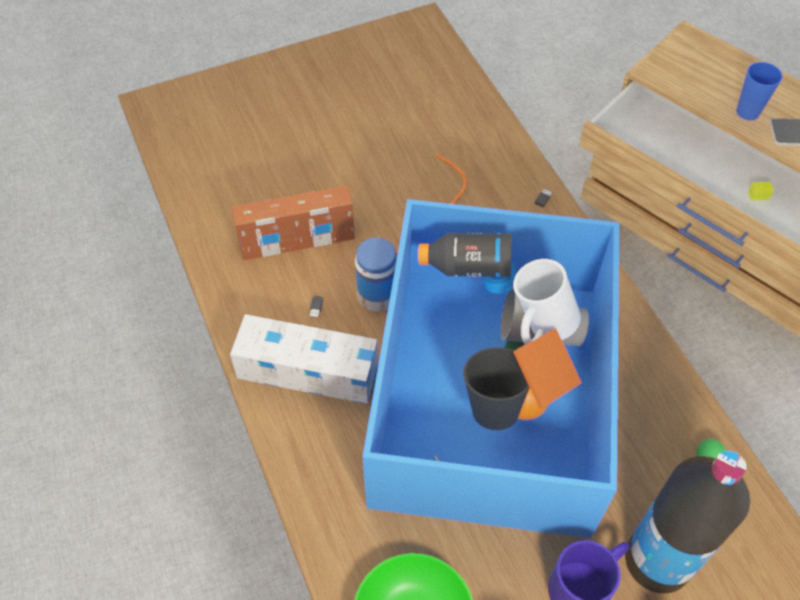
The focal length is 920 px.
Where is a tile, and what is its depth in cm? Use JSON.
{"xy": [547, 368], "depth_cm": 117.5}
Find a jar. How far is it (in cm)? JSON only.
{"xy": [375, 273], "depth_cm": 132.1}
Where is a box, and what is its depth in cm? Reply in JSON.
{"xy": [305, 359], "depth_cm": 127.9}
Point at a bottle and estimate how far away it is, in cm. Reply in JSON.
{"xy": [470, 254], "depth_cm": 126.1}
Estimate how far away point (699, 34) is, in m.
2.10
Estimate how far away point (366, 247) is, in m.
1.33
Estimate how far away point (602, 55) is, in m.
2.68
